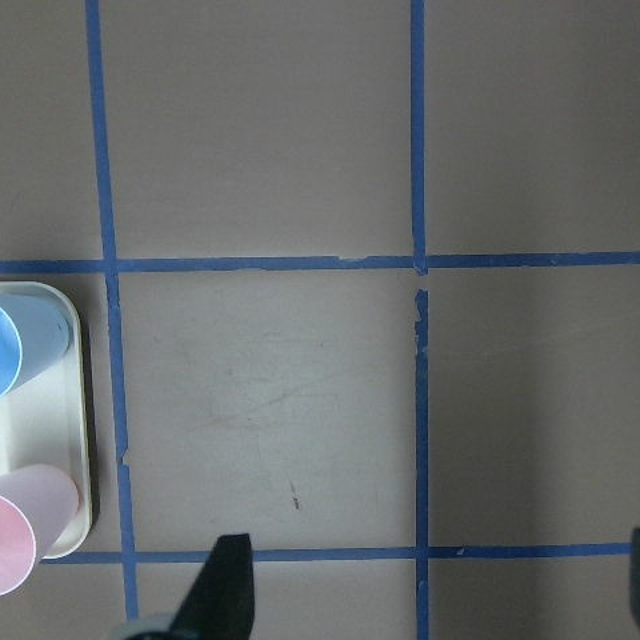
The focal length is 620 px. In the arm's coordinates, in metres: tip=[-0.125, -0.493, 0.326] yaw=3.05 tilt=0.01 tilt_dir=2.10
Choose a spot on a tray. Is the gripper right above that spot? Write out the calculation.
Tray: at (35, 426)
Where the gripper would land: (403, 346)
Error right in the image ~ -0.294 m
Error up in the image ~ -0.061 m
Image right, in the arm's axes = (cos(yaw), sin(yaw)) = (cos(3.05), sin(3.05)) = (-0.996, 0.091)
Image up, in the arm's axes = (-sin(yaw), cos(yaw)) = (-0.091, -0.996)
Move = error right * image right + error up * image up = -0.294 * (-0.996, 0.091) + (-0.061) * (-0.091, -0.996) = (0.298, 0.034) m
Target = tip + move = (-0.125, -0.493) + (0.298, 0.034) = (0.173, -0.459) m
Length of the move = sqrt(0.298**2 + 0.034**2) = 0.300 m
Lined up (within 0.02 m)? 0.300 >= 0.02, so no
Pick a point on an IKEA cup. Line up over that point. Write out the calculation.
IKEA cup: at (0, 359)
Where the gripper would land: (403, 346)
Error right in the image ~ -0.298 m
Error up in the image ~ -0.001 m
Image right, in the arm's axes = (cos(yaw), sin(yaw)) = (cos(3.05), sin(3.05)) = (-0.996, 0.091)
Image up, in the arm's axes = (-sin(yaw), cos(yaw)) = (-0.091, -0.996)
Move = error right * image right + error up * image up = -0.298 * (-0.996, 0.091) + (-0.001) * (-0.091, -0.996) = (0.297, -0.026) m
Target = tip + move = (-0.125, -0.493) + (0.297, -0.026) = (0.172, -0.519) m
Length of the move = sqrt(0.297**2 + (-0.026)**2) = 0.298 m
Lined up already (within 0.02 m)? 0.298 >= 0.02, so no
